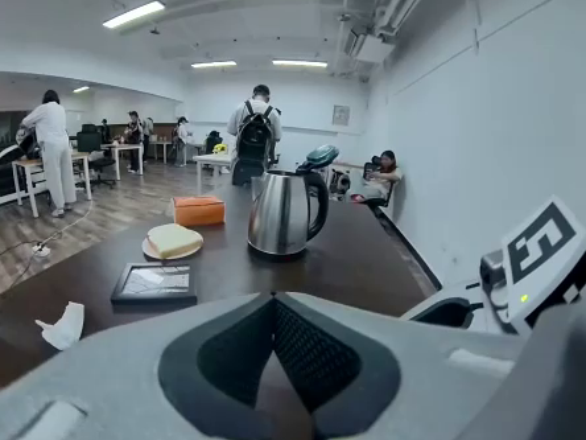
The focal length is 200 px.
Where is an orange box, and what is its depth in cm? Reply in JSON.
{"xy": [198, 209], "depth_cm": 59.1}
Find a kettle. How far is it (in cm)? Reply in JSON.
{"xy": [283, 212], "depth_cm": 46.7}
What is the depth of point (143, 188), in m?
3.037
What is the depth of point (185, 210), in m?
0.571
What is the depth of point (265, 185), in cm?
47.1
